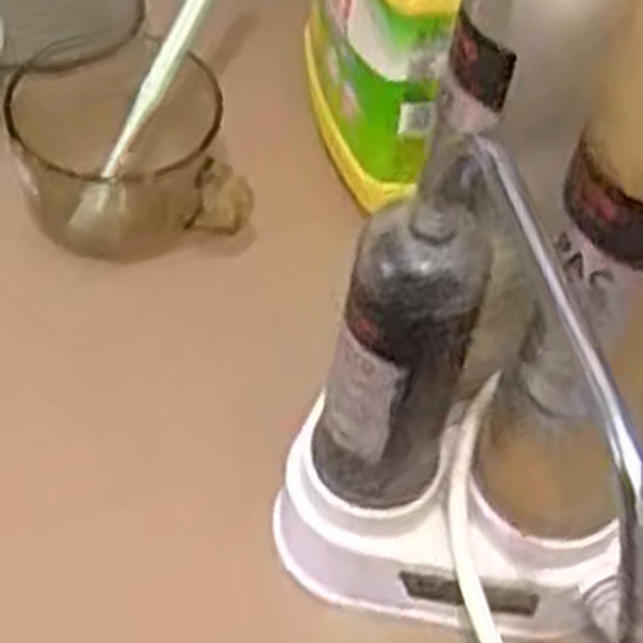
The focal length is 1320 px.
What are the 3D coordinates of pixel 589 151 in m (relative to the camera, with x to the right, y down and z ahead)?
(0.082, -0.052, 0.405)

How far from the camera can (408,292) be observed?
449 mm

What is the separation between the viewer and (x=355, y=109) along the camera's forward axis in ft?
2.188

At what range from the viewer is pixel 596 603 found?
54.2cm

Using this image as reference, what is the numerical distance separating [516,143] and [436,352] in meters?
0.082

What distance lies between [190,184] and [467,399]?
18.7cm

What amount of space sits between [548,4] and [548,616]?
0.265 meters

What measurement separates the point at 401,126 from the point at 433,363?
20.1 centimetres

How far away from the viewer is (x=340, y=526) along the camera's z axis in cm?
54.9

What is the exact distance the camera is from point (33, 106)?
688mm

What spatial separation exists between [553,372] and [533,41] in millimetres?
119

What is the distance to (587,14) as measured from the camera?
1.410 ft

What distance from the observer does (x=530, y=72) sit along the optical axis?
1.489 feet

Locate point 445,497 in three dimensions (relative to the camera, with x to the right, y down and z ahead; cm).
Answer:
(4.9, 7.0, 54.0)

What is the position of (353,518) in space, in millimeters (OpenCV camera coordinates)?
(13, 79, 543)

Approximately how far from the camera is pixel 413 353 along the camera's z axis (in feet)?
1.527

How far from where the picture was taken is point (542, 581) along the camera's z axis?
540 millimetres
